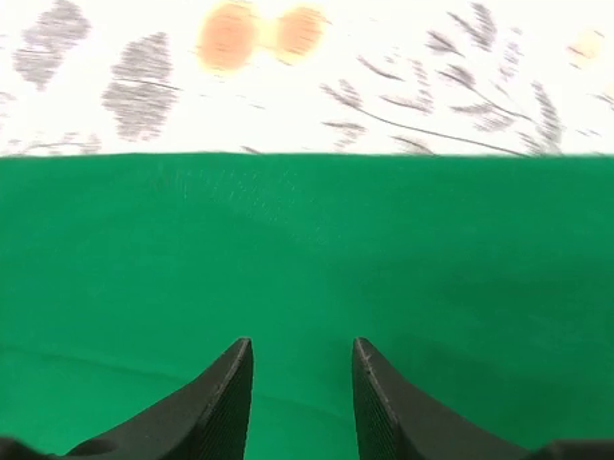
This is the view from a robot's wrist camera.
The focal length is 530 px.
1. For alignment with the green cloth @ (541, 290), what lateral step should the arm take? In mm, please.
Right: 83 mm.
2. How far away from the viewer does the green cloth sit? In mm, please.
181 mm.
